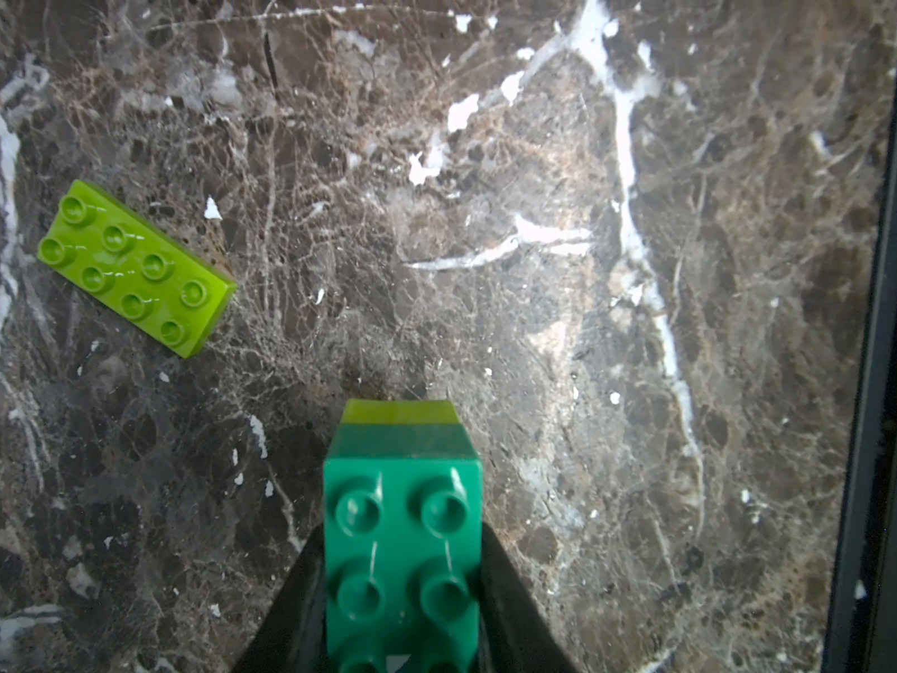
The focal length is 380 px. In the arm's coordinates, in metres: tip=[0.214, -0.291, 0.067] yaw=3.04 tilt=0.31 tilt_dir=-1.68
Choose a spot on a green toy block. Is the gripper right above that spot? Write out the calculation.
Green toy block: pixel (402, 523)
Spot straight below the gripper: (393, 540)
Offset right in the image ≈ 0.002 m
Offset up in the image ≈ 0.020 m
Image right, in the arm's axes = (cos(yaw), sin(yaw)) = (cos(3.04), sin(3.04)) = (-0.995, 0.101)
Image up, in the arm's axes = (-sin(yaw), cos(yaw)) = (-0.101, -0.995)
Move = offset right × image right + offset up × image up = 0.002 × (-0.995, 0.101) + 0.020 × (-0.101, -0.995) = (-0.004, -0.020) m
New position = tip + move = (0.214, -0.291) + (-0.004, -0.020) = (0.210, -0.311) m
Distance to move = √((-0.004)² + (-0.020)²) = 0.02040 m
Lined up (within 0.02 m)? 0.02040 ≥ 0.02, so no
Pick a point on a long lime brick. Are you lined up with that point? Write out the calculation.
Long lime brick: pixel (136, 267)
Spot straight below the gripper: (393, 540)
Offset right in the image ≈ -0.093 m
Offset up in the image ≈ 0.064 m
Image right, in the arm's axes = (cos(yaw), sin(yaw)) = (cos(3.04), sin(3.04)) = (-0.995, 0.101)
Image up, in the arm's axes = (-sin(yaw), cos(yaw)) = (-0.101, -0.995)
Move = offset right × image right + offset up × image up = -0.093 × (-0.995, 0.101) + 0.064 × (-0.101, -0.995) = (0.086, -0.073) m
New position = tip + move = (0.214, -0.291) + (0.086, -0.073) = (0.300, -0.364) m
Distance to move = √(0.086² + (-0.073)²) = 0.113 m
Lined up (within 0.02 m)? 0.113 ≥ 0.02, so no
